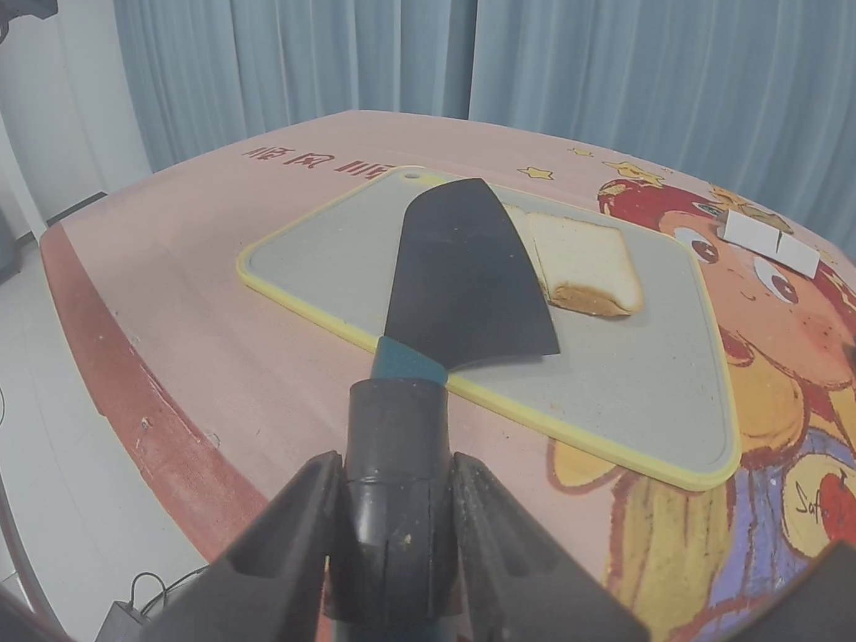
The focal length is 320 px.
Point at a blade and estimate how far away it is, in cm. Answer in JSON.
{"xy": [465, 301], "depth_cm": 13.3}
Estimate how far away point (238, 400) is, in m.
0.11
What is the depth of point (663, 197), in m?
0.28
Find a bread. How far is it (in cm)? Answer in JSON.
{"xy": [586, 264], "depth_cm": 15.2}
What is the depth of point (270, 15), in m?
1.09
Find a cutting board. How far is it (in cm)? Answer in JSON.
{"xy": [635, 391], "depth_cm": 10.8}
